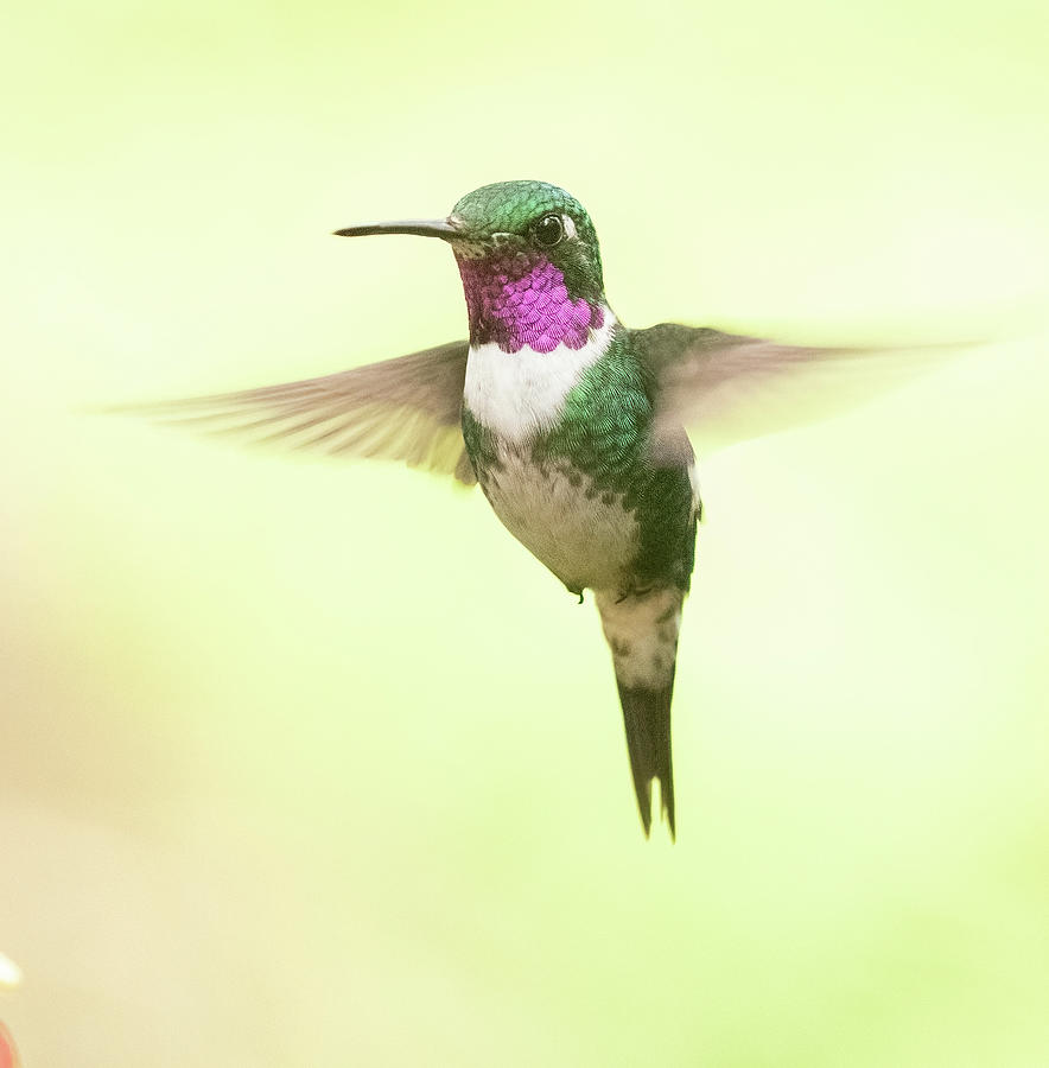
What depth does the camera see the hummingbird at (555, 430) at? In metres, please. Just the number.
0.185

